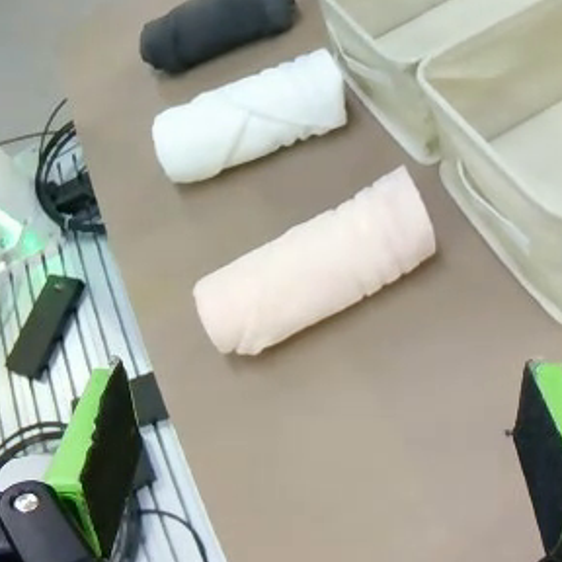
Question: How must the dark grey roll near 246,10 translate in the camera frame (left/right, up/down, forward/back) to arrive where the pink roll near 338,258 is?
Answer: 0.104 m right, then 0.281 m down, then 0.283 m back

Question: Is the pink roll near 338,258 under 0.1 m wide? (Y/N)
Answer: Y

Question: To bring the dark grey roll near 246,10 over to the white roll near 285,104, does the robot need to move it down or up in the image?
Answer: down

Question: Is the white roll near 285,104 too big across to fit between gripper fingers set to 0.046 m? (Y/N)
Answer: Y

